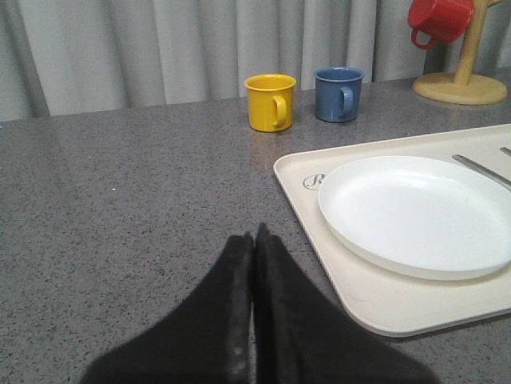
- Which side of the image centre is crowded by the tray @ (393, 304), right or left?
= right
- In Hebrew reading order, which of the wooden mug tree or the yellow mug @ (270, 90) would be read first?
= the wooden mug tree
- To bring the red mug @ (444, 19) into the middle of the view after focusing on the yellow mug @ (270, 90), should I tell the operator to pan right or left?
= right
